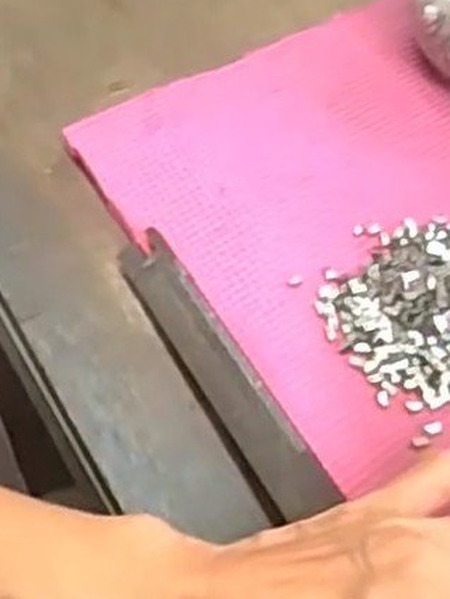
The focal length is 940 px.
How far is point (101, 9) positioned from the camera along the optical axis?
1.559ft

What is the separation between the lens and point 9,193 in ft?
1.359

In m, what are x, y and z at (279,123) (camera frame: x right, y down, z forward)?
(0.025, -0.081, 0.424)

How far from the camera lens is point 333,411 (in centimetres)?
35.8

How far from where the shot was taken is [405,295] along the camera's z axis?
373 millimetres

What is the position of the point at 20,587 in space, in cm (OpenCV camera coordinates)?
(-5.8, 8.1, 27.5)

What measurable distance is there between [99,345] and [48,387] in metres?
0.026

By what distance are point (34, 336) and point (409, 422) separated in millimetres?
151

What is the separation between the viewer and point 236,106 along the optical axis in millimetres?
430

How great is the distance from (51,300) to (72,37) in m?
0.152

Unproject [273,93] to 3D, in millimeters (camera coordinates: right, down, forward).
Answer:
(23, -97, 435)

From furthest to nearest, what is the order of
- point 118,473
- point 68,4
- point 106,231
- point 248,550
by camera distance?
point 68,4 > point 106,231 > point 118,473 > point 248,550

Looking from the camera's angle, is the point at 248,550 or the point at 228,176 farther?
the point at 228,176

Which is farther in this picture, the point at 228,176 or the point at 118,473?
the point at 228,176

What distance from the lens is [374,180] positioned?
0.413 meters

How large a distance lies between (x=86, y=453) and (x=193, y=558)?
9.0 centimetres

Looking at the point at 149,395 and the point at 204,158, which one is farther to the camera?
the point at 204,158

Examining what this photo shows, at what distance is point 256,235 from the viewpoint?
394 millimetres

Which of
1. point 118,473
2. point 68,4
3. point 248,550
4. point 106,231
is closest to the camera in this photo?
point 248,550

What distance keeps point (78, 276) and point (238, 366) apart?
3.33 inches

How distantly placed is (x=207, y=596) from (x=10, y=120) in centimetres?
25.2

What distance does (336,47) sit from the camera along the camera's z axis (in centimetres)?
45.5

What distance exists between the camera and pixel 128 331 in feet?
1.262
